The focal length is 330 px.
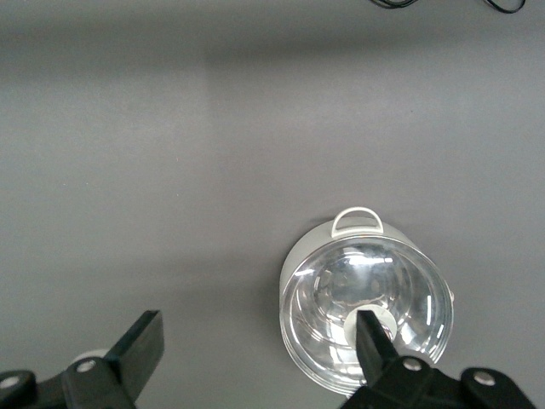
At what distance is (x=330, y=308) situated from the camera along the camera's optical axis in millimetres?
572

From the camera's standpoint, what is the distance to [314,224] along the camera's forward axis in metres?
0.583

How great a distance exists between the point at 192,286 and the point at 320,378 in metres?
0.278

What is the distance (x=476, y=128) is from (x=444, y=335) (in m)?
0.338

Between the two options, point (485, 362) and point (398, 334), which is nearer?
point (398, 334)

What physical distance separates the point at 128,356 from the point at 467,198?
1.946 feet

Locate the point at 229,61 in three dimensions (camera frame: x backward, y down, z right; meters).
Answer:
(-0.547, -0.240, -0.075)

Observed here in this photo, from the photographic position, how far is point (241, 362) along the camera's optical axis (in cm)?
62.9

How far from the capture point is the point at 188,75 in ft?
1.816

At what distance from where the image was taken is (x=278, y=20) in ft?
1.754

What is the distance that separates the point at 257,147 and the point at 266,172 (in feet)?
0.148

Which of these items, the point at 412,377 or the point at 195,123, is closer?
the point at 412,377

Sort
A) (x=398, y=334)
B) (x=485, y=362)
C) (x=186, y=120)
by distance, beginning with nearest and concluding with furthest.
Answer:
(x=398, y=334) → (x=186, y=120) → (x=485, y=362)

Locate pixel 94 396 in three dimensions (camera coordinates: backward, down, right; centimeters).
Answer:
(-9.0, 5.2, -5.0)

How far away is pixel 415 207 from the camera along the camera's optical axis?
570 millimetres

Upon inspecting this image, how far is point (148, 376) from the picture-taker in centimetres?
13.4

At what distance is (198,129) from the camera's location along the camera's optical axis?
1.857 feet

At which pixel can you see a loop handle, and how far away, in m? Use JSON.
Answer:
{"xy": [356, 221], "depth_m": 0.488}
